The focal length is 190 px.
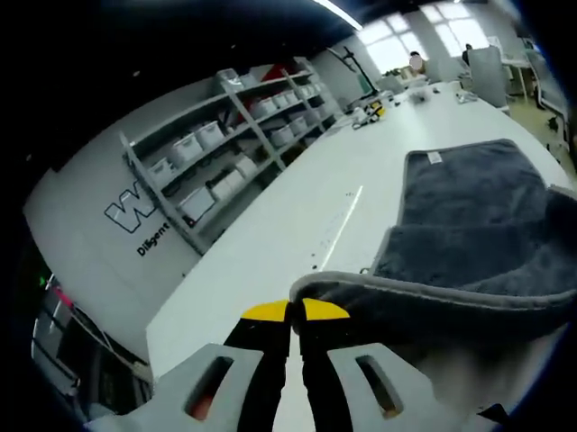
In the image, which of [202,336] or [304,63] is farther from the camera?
[304,63]

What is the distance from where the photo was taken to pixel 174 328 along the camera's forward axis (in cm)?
42.0

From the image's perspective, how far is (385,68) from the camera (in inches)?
143.42

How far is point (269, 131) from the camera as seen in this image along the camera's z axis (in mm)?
3324

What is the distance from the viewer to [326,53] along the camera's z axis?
396.8 cm

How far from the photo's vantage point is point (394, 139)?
23.42 inches

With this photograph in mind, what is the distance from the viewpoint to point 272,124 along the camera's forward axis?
133.95 inches

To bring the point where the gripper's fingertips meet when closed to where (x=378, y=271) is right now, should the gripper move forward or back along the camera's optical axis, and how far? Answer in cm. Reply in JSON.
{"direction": "forward", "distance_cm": 10.9}

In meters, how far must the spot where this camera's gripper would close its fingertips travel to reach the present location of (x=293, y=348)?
0.167

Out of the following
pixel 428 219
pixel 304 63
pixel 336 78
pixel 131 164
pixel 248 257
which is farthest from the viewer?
pixel 336 78

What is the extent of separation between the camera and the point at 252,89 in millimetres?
2418

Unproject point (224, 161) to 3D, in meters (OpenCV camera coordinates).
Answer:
(-1.003, -0.801, 2.641)

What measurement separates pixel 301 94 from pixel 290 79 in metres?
0.356

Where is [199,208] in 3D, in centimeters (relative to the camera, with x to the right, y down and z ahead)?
(-103.9, -8.1, 199.1)

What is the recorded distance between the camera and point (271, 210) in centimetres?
71.3

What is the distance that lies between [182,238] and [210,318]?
2.085m

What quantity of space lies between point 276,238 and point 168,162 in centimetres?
194.7

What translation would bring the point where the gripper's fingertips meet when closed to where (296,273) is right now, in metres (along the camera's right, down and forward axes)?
(0.011, 0.061, 0.236)

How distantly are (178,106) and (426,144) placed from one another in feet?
10.033

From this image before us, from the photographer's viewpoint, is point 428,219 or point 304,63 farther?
point 304,63

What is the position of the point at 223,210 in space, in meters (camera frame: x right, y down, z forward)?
(-0.931, -0.073, 2.491)

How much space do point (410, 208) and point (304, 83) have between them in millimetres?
4816

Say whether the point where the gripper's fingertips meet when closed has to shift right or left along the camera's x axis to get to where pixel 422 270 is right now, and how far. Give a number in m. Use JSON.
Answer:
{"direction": "right", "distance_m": 0.160}

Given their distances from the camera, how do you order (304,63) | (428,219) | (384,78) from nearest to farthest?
(428,219) → (384,78) → (304,63)

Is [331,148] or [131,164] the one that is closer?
[331,148]

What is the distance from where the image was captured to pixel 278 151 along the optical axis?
2623mm
